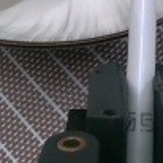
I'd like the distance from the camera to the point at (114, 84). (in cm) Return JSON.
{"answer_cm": 9.7}
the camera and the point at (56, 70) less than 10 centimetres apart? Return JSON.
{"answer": false}
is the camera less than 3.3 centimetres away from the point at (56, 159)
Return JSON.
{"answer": false}
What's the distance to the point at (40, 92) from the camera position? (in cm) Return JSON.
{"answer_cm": 13.5}
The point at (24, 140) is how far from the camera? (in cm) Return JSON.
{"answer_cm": 13.2}
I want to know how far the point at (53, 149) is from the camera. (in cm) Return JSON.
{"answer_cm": 7.5}
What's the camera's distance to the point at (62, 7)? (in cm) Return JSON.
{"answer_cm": 13.0}
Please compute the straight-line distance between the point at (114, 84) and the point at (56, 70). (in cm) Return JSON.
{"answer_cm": 4.4}
